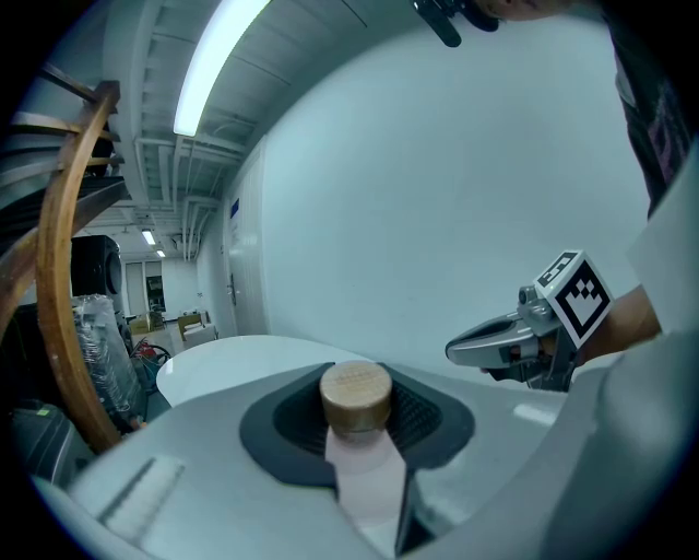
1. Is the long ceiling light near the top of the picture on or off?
The ceiling light is on.
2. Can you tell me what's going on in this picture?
A fisheye view from a gripper shows a round wood-topped object between its jaws, with a person at the right holding another gripper that carries a black-and-white marker cube, in a pale room with a white table and a cluttered left side.
3. Quick check: how far is pixel (311, 261) from the pale wall at (437, 196) in cm? Answer in JSON.
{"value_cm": 50.8}
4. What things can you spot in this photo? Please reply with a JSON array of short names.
["gripper jaws", "round wooden cap", "second hand-held gripper", "black-and-white marker cube", "white table", "wooden frame", "black speaker-like box", "plastic-wrapped item", "ceiling light", "door", "pale wall", "person's arm"]
